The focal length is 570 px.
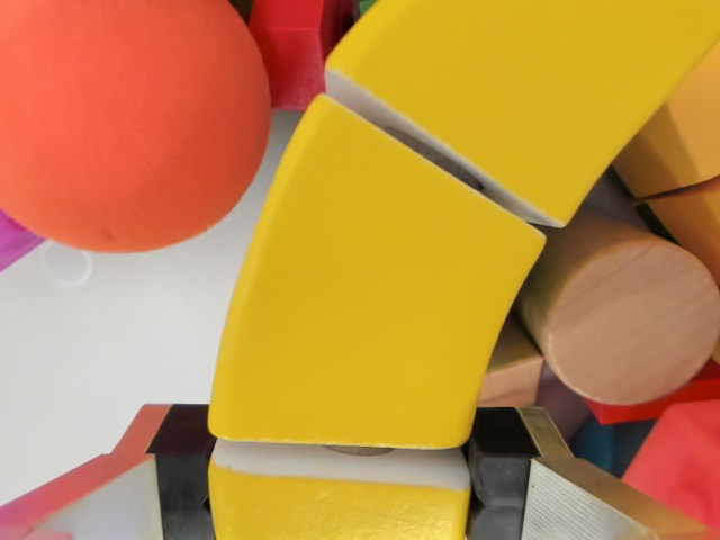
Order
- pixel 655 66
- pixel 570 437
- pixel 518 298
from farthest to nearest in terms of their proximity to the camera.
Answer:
pixel 570 437
pixel 518 298
pixel 655 66

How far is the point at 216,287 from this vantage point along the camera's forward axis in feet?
0.577

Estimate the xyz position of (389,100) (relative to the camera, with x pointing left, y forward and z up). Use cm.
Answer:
(-0.3, 7.5, 2.2)

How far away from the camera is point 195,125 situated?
98 mm

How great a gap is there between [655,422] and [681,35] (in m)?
0.115

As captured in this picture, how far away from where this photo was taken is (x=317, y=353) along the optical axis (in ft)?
0.270

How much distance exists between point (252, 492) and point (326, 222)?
0.139 ft

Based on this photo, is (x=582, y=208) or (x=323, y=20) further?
(x=582, y=208)

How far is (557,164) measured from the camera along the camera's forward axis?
79 mm

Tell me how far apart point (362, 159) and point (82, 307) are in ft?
0.450

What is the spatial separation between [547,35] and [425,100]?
0.018m

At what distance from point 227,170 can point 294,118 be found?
2.35 inches

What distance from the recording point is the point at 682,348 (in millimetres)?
137

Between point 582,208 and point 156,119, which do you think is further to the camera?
point 582,208

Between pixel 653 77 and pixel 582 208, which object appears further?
pixel 582 208

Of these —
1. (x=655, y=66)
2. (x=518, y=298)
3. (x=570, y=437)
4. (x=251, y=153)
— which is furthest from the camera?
(x=570, y=437)

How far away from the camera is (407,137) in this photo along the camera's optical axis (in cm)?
7.9

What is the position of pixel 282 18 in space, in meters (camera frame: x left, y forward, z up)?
(0.017, 0.117, 0.052)

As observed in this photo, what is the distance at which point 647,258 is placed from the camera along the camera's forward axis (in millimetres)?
130

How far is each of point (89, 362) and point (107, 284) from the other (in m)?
0.028

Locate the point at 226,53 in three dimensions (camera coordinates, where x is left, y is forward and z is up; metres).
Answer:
(0.025, 0.102, 0.039)

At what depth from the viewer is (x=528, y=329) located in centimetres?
15.0

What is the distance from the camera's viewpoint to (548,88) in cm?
7.6
